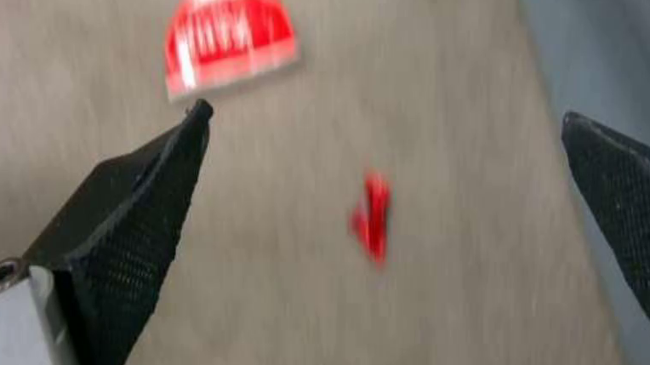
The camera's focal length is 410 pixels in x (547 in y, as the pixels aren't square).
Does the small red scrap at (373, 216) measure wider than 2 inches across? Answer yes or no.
No.
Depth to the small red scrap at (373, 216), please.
0.403 metres.
